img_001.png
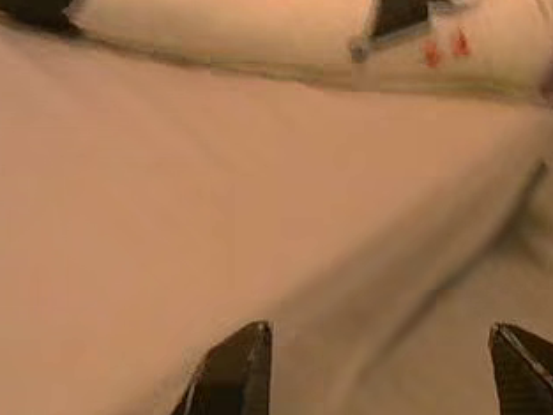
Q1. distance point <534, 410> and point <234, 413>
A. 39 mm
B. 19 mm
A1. A

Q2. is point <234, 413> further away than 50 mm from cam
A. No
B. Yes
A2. B

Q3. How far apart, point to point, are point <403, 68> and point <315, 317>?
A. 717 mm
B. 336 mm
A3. B

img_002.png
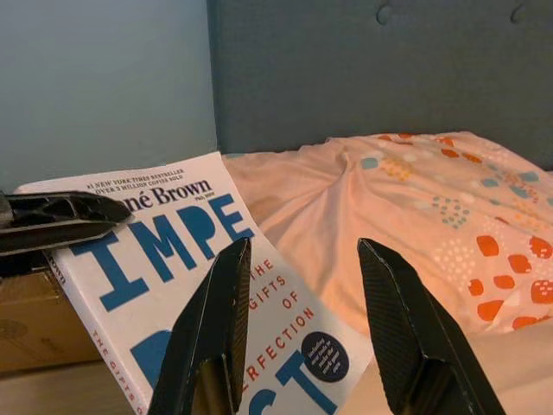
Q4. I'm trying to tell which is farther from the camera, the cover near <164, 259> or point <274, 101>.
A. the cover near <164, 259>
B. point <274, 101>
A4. B

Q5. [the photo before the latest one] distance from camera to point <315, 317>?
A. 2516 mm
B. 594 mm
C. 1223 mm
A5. B

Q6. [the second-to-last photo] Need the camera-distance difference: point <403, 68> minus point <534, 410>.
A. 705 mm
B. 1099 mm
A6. A

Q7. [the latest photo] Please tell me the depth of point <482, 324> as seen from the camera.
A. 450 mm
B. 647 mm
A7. A

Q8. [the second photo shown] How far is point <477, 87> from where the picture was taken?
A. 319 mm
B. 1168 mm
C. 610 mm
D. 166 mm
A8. C

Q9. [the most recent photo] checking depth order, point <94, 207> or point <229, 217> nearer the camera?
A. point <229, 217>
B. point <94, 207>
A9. B

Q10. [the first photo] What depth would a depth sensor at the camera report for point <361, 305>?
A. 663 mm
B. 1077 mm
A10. A

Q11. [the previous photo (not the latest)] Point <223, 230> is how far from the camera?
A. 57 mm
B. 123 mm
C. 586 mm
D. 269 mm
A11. C

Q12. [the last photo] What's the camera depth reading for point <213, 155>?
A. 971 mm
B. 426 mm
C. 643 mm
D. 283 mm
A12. D

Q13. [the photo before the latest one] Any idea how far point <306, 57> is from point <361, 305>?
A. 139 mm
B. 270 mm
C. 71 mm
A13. B

